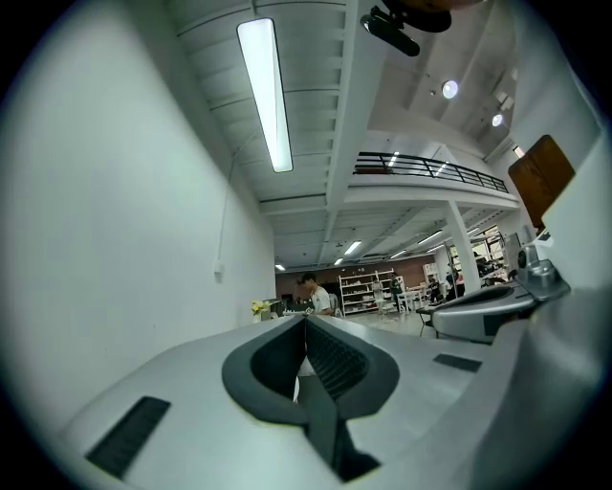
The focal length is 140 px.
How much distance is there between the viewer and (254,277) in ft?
5.960

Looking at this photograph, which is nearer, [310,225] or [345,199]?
[345,199]

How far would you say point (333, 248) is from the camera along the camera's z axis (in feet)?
14.706

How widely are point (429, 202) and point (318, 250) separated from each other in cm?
322.5

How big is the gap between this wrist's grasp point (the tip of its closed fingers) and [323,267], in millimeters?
5184

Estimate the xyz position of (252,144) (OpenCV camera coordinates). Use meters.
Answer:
(-0.550, -1.068, 1.287)

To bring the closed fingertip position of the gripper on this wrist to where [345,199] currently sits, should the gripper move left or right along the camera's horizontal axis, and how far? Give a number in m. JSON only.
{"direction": "right", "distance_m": 0.611}

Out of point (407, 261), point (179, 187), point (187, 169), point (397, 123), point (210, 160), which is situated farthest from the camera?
point (407, 261)

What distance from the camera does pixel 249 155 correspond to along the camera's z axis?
1.409 m

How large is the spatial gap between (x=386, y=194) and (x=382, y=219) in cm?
136.4

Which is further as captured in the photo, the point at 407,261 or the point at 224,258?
the point at 407,261

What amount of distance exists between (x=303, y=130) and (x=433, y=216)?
415.3cm

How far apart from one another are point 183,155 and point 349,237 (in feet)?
13.599

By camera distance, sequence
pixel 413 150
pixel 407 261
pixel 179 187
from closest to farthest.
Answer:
pixel 179 187 → pixel 413 150 → pixel 407 261

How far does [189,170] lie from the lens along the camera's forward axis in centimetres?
71.9

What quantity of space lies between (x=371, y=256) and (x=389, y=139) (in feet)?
12.411

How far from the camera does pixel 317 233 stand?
3780 millimetres

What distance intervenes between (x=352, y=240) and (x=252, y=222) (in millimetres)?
2966

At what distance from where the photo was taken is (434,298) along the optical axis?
459.5 centimetres

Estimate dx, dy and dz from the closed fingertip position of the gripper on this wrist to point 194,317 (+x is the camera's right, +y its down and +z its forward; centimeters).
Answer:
(-66.5, 36.8, 57.3)

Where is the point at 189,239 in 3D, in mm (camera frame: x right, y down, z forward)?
(-700, -40, 740)

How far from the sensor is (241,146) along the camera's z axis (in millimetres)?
1256

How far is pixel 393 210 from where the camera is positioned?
2.897 meters

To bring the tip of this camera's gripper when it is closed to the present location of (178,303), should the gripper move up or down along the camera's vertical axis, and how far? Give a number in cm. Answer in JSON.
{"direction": "down", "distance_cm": 25.0}

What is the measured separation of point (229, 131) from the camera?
42.63 inches

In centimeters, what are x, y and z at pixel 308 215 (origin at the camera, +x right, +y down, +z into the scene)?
(6.4, -62.2, 288.8)

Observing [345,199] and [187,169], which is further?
[345,199]
